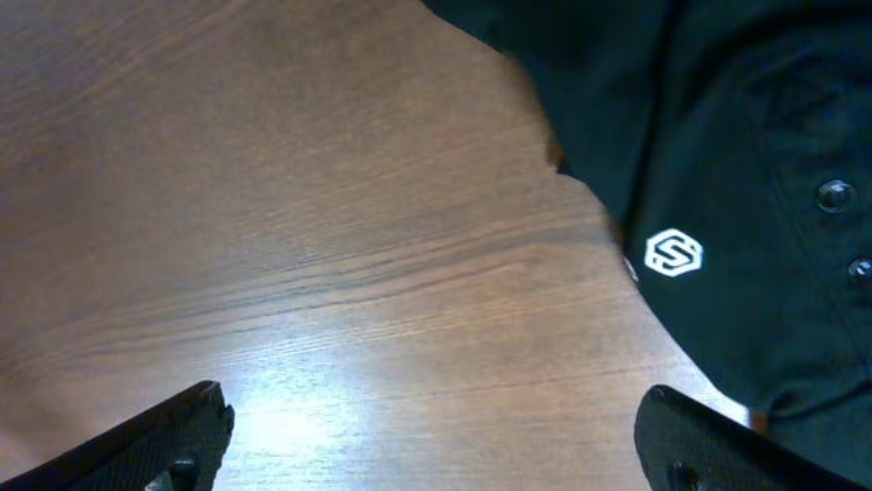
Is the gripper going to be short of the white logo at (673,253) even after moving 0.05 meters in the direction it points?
Yep.

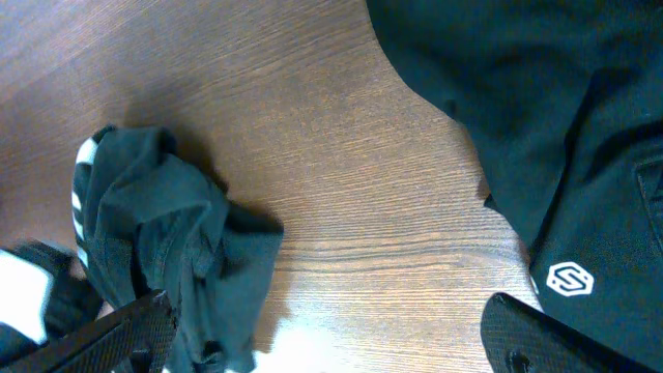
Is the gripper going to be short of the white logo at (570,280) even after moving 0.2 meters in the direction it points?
Nope.

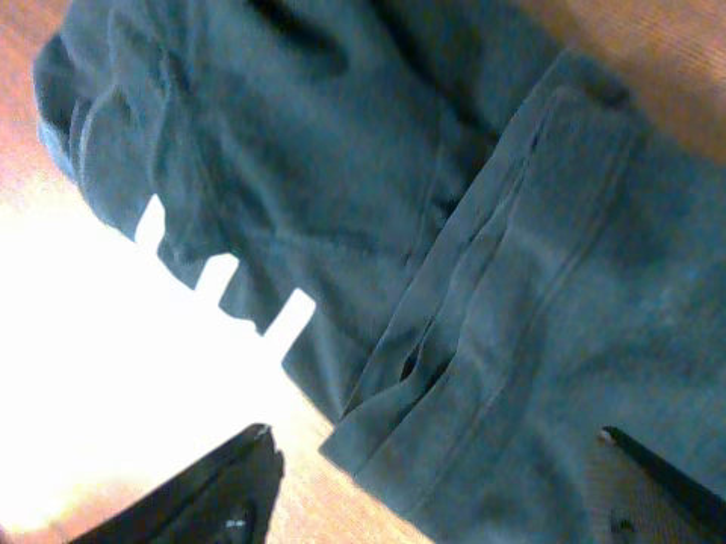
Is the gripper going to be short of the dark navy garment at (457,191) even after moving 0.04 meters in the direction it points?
Yep.

